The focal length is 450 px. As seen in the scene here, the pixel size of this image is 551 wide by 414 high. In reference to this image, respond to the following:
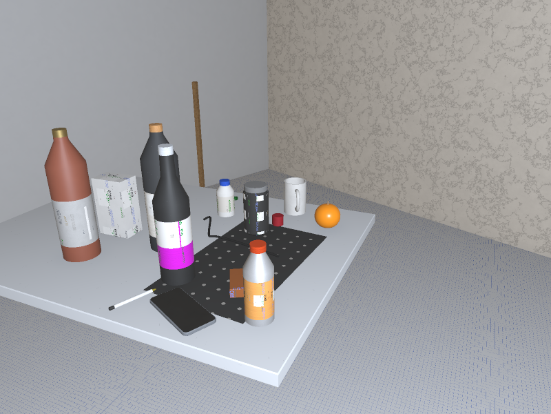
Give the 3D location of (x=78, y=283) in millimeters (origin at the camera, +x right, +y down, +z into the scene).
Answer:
(-433, 168, 989)

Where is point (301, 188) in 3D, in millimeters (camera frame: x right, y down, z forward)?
(75, -53, 1302)

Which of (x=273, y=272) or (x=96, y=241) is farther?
(x=96, y=241)

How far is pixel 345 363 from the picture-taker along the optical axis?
206.1 cm

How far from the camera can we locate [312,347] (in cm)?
216.6

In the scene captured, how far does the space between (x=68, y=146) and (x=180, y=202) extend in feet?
1.009

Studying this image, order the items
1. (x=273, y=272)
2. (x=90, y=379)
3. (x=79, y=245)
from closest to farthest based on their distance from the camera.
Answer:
(x=273, y=272) → (x=79, y=245) → (x=90, y=379)

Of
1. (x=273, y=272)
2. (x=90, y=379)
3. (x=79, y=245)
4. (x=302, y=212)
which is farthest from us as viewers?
(x=90, y=379)

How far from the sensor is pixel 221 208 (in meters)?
1.312

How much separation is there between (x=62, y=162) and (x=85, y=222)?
0.151 meters

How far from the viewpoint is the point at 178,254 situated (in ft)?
3.124

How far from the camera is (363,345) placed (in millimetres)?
2178

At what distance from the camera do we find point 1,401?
1866 millimetres

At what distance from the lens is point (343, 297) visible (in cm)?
256.0

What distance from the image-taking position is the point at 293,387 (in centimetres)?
193.0

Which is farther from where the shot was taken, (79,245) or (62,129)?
(79,245)

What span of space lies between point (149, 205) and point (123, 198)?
11.3cm

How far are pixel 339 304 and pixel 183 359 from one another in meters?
0.895

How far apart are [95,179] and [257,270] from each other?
58.9 cm

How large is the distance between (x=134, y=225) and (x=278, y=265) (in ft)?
1.390

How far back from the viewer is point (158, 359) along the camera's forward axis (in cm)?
209.3

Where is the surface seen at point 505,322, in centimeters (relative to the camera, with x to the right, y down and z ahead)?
(119.3, 59.8, 233.6)
